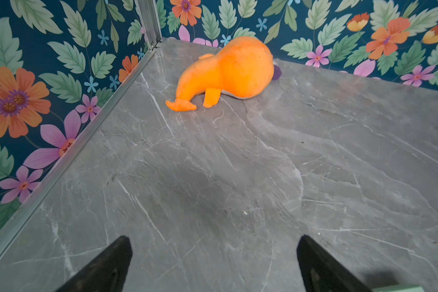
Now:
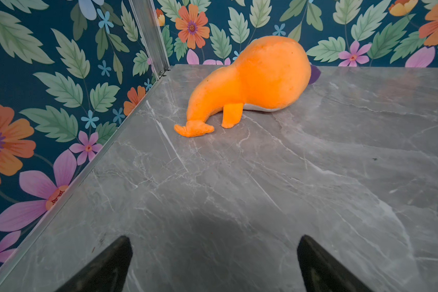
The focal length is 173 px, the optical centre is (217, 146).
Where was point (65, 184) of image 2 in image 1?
[72, 138]
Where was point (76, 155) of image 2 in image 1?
[80, 114]
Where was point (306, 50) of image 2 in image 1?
[281, 45]
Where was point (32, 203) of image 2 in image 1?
[50, 149]
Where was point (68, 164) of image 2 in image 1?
[74, 122]
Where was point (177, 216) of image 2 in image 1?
[165, 167]
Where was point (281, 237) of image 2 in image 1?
[231, 184]
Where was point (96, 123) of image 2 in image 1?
[95, 88]
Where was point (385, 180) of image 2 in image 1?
[303, 156]
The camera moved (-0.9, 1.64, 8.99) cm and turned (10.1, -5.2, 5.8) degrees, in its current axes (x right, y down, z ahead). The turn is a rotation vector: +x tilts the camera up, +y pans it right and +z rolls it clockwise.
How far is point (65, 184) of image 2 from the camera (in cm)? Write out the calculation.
In image 1: (72, 138)
Lens distortion: small
With the camera's turn undone = (72, 138) rotated by (-10.1, 5.2, -5.8) degrees = (97, 181)
Disparity in x = 97 - 65 = 32 px
Pixels from centre = 97 - 217 = -120 px
Depth = (focal length × move right - pixels from centre × move ahead) / disparity = (173 × (-0.9) - (-120) × 8.99) / 32 = (-155.7 - (-1078.8)) / 32 = 923.1 / 32 = 28.8 cm
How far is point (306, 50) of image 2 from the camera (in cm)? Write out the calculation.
In image 1: (281, 45)
Lens distortion: small, but non-square pixels can throw off triangulation
Depth by eye ≈ 38.3 cm
